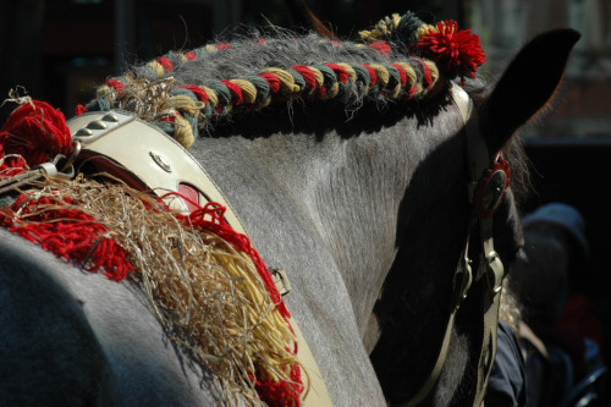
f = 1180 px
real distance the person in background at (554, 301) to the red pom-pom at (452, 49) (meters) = 1.65
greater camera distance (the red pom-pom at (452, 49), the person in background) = person in background
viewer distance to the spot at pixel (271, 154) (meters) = 1.44
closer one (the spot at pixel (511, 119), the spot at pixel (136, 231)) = spot at pixel (136, 231)
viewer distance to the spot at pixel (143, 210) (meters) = 1.18
